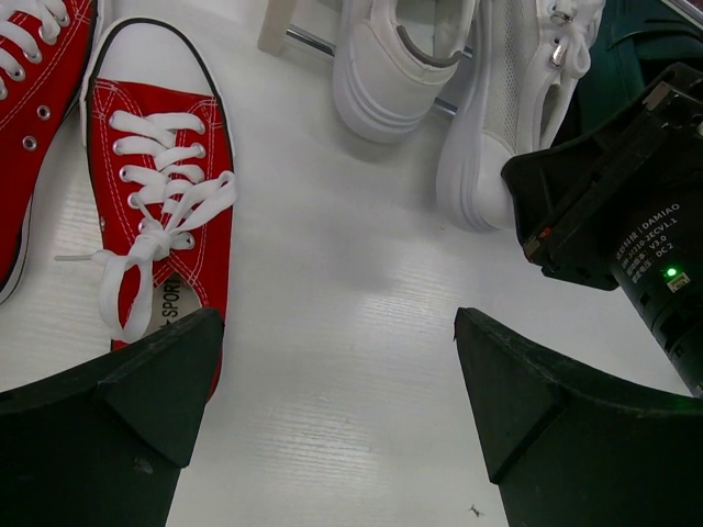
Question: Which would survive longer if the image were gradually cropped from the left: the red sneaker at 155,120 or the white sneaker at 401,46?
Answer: the white sneaker

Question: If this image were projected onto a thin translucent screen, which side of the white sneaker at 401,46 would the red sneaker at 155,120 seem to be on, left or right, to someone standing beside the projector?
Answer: left

